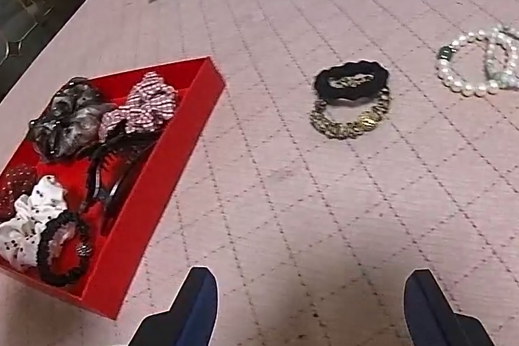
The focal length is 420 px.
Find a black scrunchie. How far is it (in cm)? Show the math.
Pixel: (363, 79)
Endpoints: (313, 86), (388, 76)
Size in the image = sqrt((388 - 313)^2 + (86 - 76)^2) = 76 px
Real size ≈ 5.7 cm
Distance from the camera = focal length * real size / size in the image = 420 * 5.7 / 76 = 31.5 cm
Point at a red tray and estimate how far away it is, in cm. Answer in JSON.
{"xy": [101, 289], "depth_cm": 24.5}
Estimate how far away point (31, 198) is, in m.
0.319
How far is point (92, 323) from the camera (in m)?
0.259
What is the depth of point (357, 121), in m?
0.290
